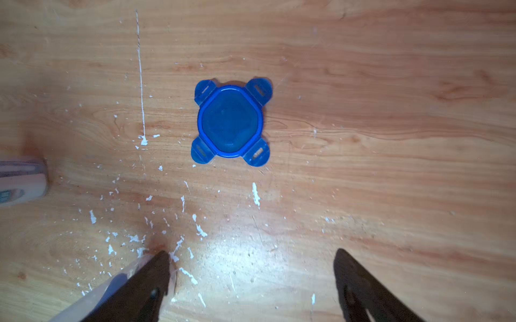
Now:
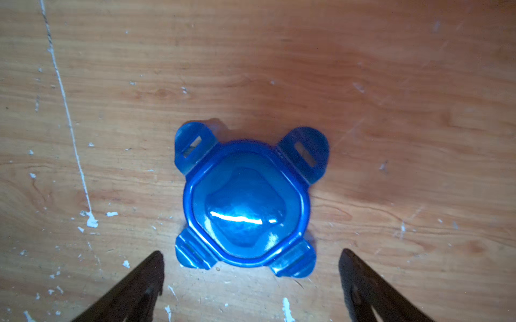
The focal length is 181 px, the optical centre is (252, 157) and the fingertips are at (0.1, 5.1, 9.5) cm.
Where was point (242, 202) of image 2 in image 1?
[228, 118]
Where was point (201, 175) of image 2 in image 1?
[207, 104]
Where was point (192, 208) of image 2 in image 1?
[202, 123]
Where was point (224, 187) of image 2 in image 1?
[219, 111]
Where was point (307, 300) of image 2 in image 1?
[266, 183]
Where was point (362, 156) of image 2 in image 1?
[289, 92]
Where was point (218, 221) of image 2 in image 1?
[215, 130]
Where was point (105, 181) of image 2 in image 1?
[155, 116]
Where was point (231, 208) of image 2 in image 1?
[222, 122]
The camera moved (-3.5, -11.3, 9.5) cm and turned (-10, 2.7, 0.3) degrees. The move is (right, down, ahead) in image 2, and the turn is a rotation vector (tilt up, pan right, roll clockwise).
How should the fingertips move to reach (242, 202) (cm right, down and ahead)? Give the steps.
Same point in image 1: (228, 118)
Lens distortion: small
Without the rotation = (228, 118) rotated by (10, -2.7, -0.3) degrees = (217, 83)
Disparity in y = 83 - 202 = -119 px
Pixels from centre = 83 - 157 = -74 px
Depth = (focal length · move down - pixels from centre · move ahead) / disparity = (181 · (-11.3) - (-74) · 9.5) / (-119) = (-2045.3 - (-703)) / (-119) = -1342.3 / (-119) = 11.3 cm
Right of the camera ≈ -0.6 cm
Down from the camera ≈ 2.6 cm
Offset = (right, down, depth) - fingertips = (-0.6, 2.6, 11.3) - (0.1, 5.1, 9.5) = (-0.7, -2.5, 1.8) cm
If I closed now, would that point be between the fingertips? no
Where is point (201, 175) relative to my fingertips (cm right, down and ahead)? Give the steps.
Same point in image 1: (207, 104)
Lens distortion: small
Without the rotation = (207, 104) rotated by (10, -2.7, -0.3) degrees = (194, 67)
Disparity in y = 67 - 175 = -108 px
Pixels from centre = 67 - 157 = -90 px
Depth = (focal length · move down - pixels from centre · move ahead) / disparity = (181 · (-11.3) - (-90) · 9.5) / (-108) = (-2045.3 - (-855)) / (-108) = -1190.3 / (-108) = 11.0 cm
Right of the camera = (x - centre x) · depth / focal length = (201 - 252) · 11.0 / 181 = -3.1 cm
Down from the camera = (y - centre y) · depth / focal length = (175 - 157) · 11.0 / 181 = 1.1 cm
Offset = (right, down, depth) - fingertips = (-3.1, 1.1, 11.0) - (0.1, 5.1, 9.5) = (-3.2, -4.0, 1.5) cm
If I closed now, would that point be between the fingertips? no
